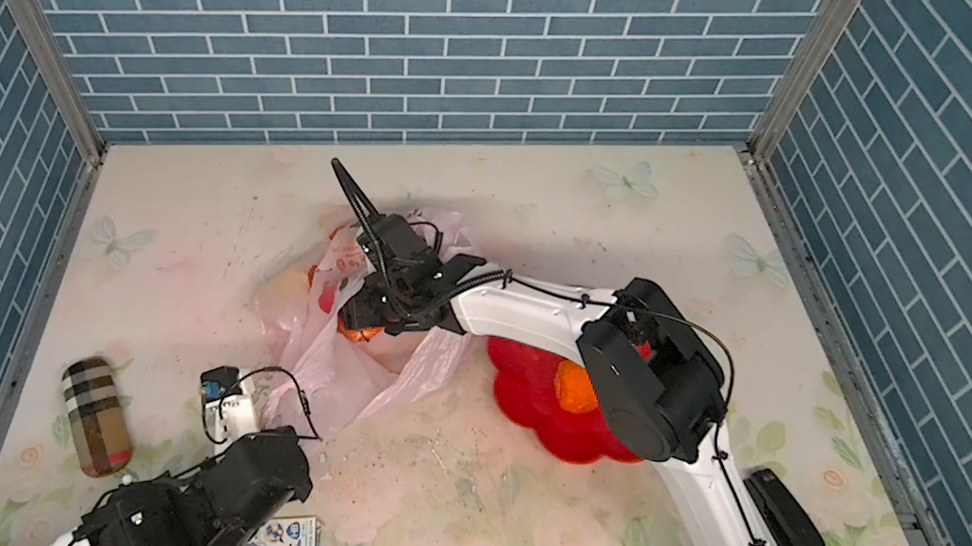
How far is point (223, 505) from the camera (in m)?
0.563
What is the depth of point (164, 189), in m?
1.180
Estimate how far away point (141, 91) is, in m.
1.176
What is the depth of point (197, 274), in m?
1.064
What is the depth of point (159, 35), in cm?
109.4
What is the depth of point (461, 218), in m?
0.920
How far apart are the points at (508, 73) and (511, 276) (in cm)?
54.9
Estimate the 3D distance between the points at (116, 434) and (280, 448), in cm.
39.8
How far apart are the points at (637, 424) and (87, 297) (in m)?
0.814
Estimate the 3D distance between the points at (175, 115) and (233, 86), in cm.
13.6
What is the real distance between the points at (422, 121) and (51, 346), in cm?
68.0
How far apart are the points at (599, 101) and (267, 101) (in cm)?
57.0
